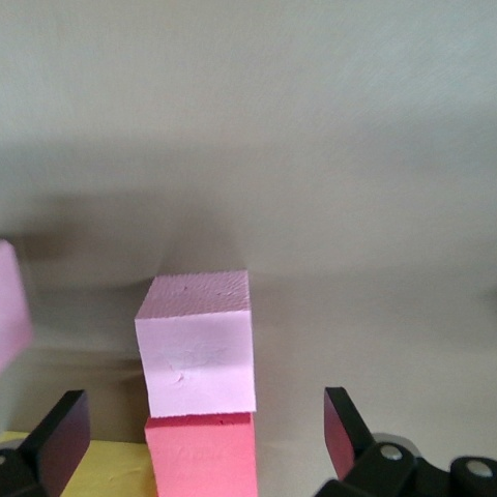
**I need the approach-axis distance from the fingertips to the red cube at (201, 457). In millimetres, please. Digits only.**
61

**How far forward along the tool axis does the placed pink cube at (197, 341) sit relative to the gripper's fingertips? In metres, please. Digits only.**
0.04

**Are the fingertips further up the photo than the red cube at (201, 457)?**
yes

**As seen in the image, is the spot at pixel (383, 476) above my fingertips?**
no

